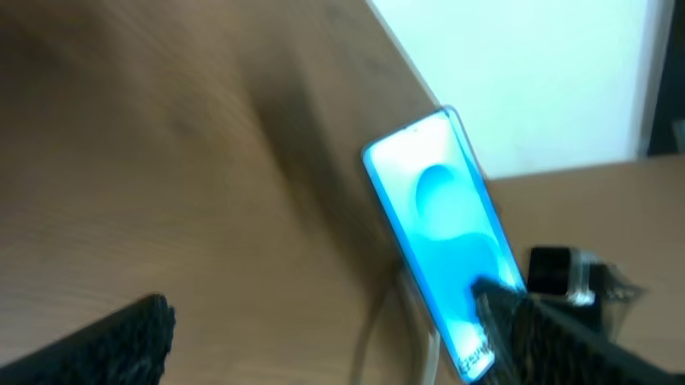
Pixel 181,152 — depth? (Unit: centimetres) Spell it out.
twenty-six centimetres
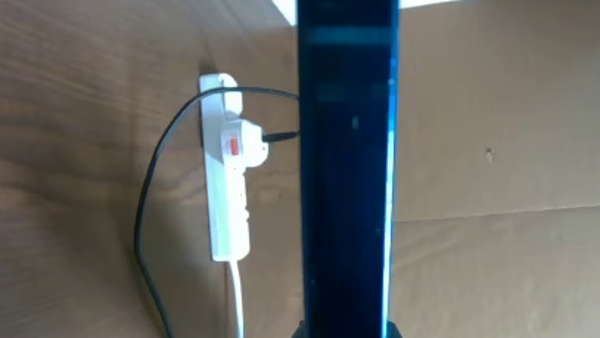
Pixel 428,325 — depth? (Unit: centimetres) Spell it out.
ninety centimetres
